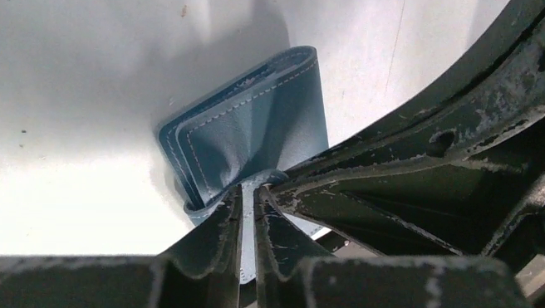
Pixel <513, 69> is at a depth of 91mm.
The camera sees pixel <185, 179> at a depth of 146mm.
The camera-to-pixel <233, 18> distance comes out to 141mm.
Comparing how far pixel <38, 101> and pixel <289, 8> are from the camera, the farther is pixel <289, 8>.
